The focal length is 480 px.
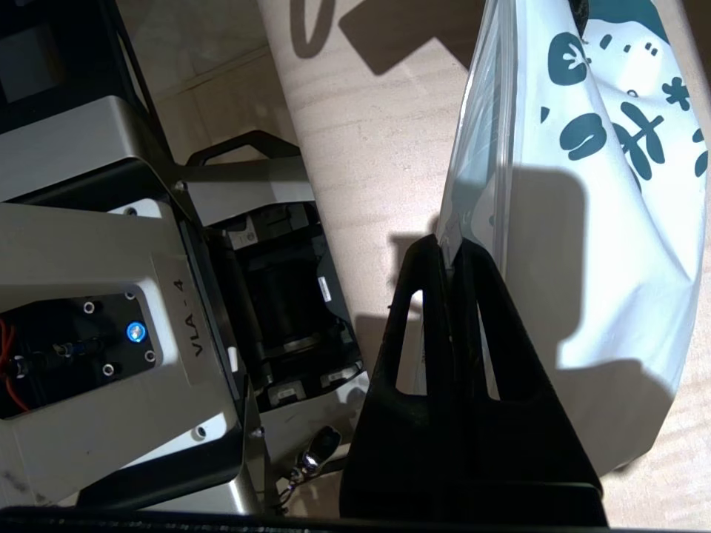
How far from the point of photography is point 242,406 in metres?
0.423

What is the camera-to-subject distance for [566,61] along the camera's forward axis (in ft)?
0.439

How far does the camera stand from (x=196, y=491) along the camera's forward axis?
1.265ft

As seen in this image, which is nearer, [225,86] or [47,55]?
[47,55]

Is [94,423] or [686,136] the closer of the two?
[686,136]

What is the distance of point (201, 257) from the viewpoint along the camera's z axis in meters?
0.434

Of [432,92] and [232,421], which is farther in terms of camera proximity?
[232,421]

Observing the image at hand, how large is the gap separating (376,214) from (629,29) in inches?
5.61

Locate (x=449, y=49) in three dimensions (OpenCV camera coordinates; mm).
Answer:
(49, -113, 245)

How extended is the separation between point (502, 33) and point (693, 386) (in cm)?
19.8

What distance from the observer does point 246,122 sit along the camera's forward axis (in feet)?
3.765

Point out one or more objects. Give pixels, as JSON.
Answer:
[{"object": "bag", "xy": [617, 223]}]

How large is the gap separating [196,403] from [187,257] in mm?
122

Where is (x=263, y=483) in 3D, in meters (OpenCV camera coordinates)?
(-0.075, 0.180, 0.406)

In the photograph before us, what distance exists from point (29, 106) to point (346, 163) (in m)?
0.314

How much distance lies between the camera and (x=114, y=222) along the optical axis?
1.113 feet

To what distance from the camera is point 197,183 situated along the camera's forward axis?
0.864 meters

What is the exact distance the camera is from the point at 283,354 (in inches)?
34.48
